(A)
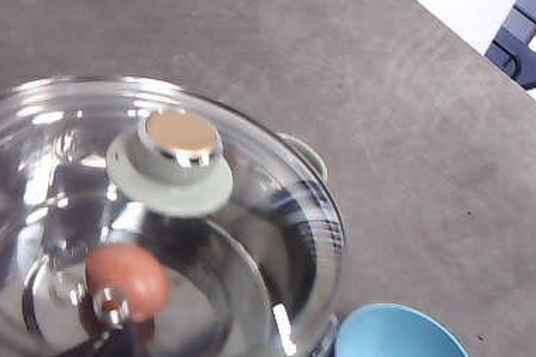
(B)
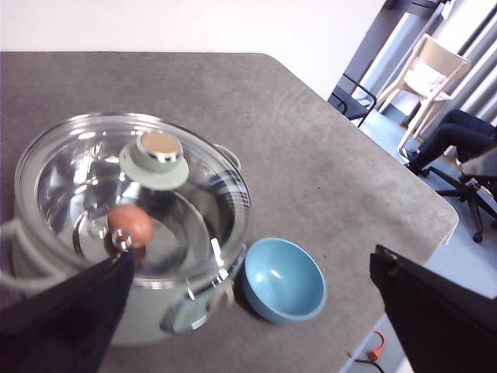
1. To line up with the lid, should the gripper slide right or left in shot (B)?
left
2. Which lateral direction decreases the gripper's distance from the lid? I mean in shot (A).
left
